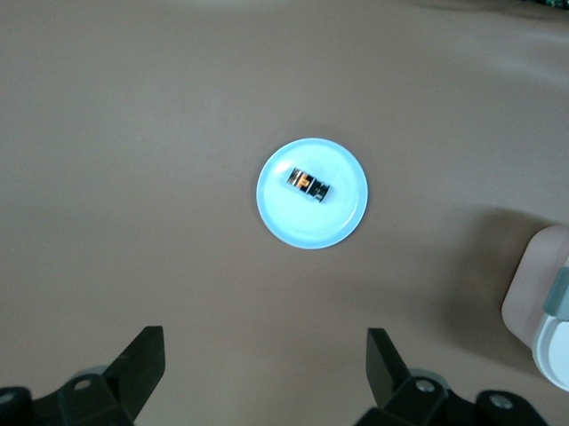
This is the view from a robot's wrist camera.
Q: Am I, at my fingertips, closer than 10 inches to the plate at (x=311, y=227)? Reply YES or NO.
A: NO
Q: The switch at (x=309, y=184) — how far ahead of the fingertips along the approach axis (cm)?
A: 40.3
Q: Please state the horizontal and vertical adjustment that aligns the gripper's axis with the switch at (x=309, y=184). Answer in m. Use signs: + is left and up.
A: (-0.046, 0.080)
